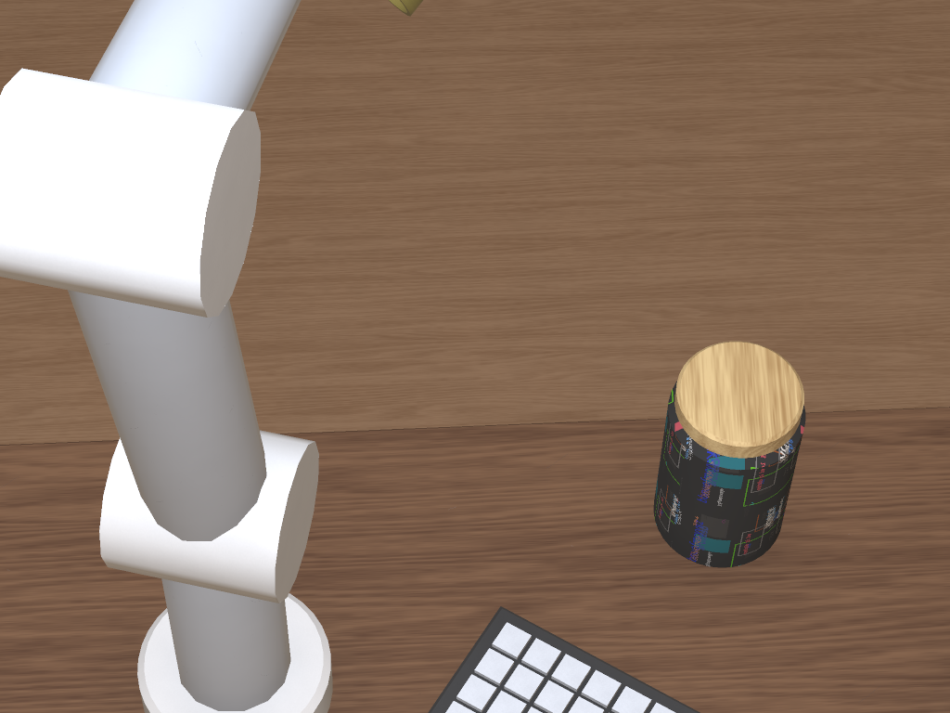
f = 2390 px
Question: Give me the depth of pixel [928, 54].
Answer: roughly 2.72 m

Question: The jar at [728, 454] is how far from the camera?
Answer: roughly 1.28 m

Question: Depth estimate for pixel [255, 686], please.
Answer: roughly 1.26 m

Question: Looking at this photo, what's the depth of pixel [602, 404]?
Answer: roughly 2.43 m

Question: Give me the depth of pixel [12, 263].
Answer: roughly 0.88 m

Question: Judging from the image, how far is the jar at [728, 454] from pixel [12, 263]?
Answer: roughly 0.51 m

Question: Which one is closer to the lens, pixel [776, 522] or pixel [381, 261], in this image?
Answer: pixel [776, 522]

Question: what depth is pixel [756, 532] at
Answer: roughly 1.34 m

